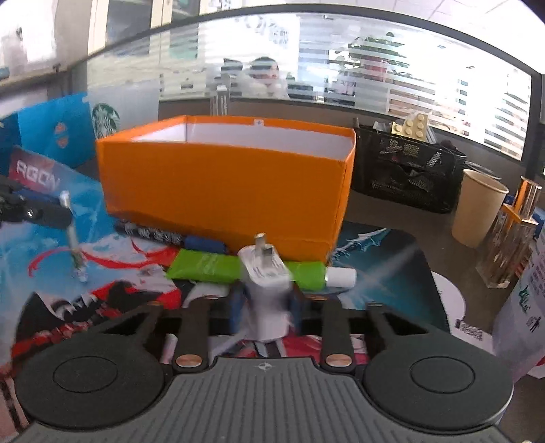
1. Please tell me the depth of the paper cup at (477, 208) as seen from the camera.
24.2 cm
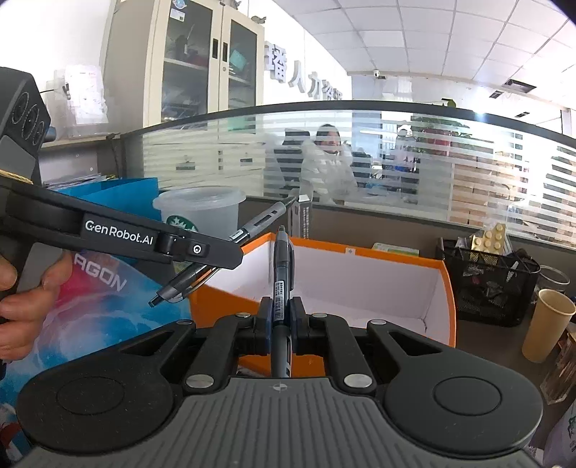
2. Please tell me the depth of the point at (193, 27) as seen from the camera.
88.0 cm
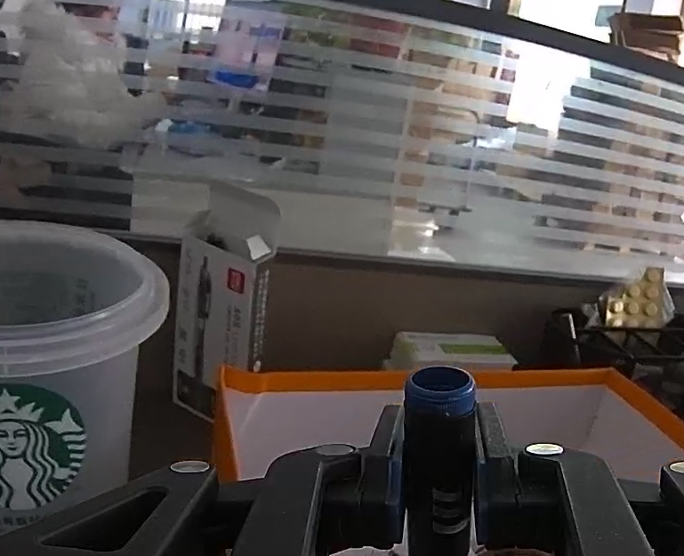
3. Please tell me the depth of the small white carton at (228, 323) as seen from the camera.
47.8 cm
